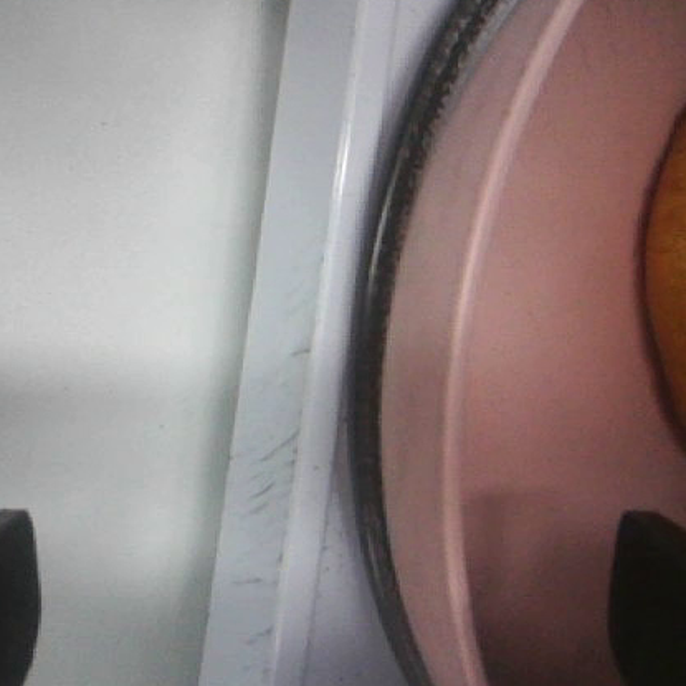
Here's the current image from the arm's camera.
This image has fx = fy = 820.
the round pink plate at pixel [543, 319] sideways correction ... right 0.045 m
depth at the round pink plate at pixel [543, 319] ... 0.168 m
the round pink plate at pixel [543, 319] vertical misalignment, end effector frame ... up 0.019 m
